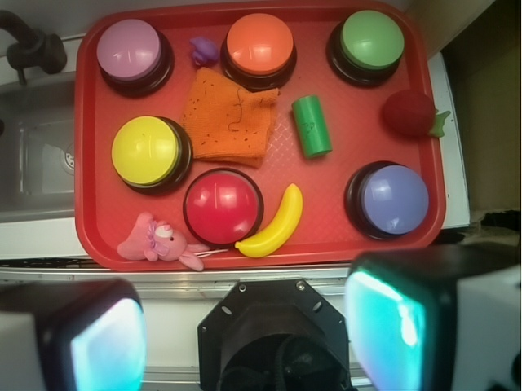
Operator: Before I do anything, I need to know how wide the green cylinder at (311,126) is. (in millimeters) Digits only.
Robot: 30
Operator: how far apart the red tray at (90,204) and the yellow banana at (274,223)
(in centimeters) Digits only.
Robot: 20.9
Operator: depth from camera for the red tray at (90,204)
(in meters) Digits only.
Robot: 0.301
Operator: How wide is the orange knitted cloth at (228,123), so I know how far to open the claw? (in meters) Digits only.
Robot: 0.101
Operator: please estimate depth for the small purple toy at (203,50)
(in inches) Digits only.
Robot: 11.5
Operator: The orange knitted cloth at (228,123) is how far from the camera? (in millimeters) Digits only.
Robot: 290
